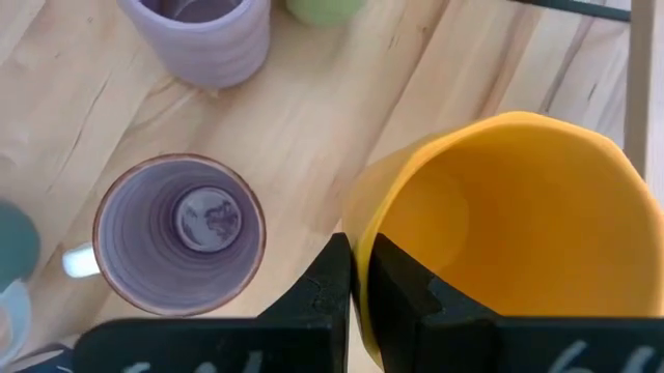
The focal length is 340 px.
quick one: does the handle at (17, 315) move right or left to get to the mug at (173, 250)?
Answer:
right
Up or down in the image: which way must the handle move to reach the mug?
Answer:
up
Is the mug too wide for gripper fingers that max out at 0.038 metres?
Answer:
yep
